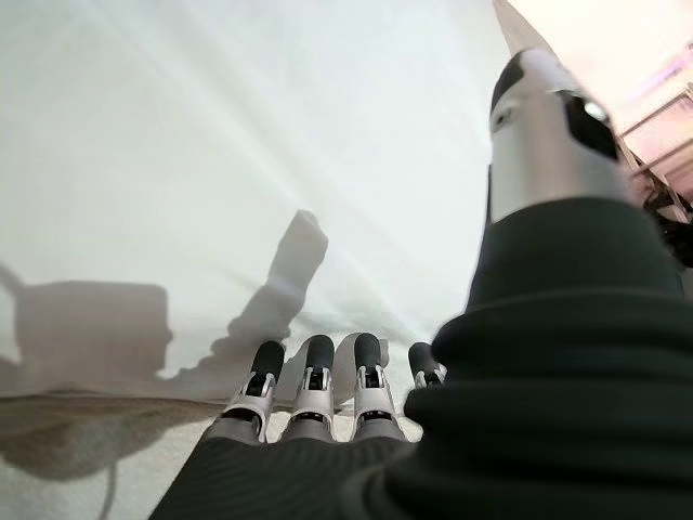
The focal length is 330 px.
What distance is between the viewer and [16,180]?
123 mm

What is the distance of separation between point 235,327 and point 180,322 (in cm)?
2.4

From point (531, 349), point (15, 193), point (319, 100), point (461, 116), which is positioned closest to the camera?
point (531, 349)

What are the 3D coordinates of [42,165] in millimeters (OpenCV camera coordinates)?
(-116, -39, 128)

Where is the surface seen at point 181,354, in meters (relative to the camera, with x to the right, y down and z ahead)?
(-0.072, 0.039, 0.147)

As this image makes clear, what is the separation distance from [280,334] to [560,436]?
0.14 m

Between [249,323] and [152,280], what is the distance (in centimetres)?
4.7

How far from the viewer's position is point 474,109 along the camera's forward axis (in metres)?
0.32

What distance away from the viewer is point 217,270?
0.16 m

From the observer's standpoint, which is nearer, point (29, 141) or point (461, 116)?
point (29, 141)

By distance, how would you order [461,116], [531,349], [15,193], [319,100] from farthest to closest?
1. [461,116]
2. [319,100]
3. [15,193]
4. [531,349]

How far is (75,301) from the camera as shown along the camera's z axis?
5.25 inches

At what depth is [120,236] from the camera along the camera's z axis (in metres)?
0.14

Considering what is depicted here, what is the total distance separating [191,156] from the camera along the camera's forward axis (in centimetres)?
15.6

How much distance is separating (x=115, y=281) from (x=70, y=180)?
0.04 metres

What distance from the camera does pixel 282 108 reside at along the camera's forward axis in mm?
190

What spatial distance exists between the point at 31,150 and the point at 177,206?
2.09 inches

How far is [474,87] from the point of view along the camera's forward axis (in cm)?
33.6

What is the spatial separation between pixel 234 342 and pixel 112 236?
0.07 m

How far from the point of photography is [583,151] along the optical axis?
61 mm

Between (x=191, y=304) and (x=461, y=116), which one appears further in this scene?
(x=461, y=116)

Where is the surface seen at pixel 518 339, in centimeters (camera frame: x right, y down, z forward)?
(2.9, 1.2, 5.5)

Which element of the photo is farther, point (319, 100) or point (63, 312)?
point (319, 100)
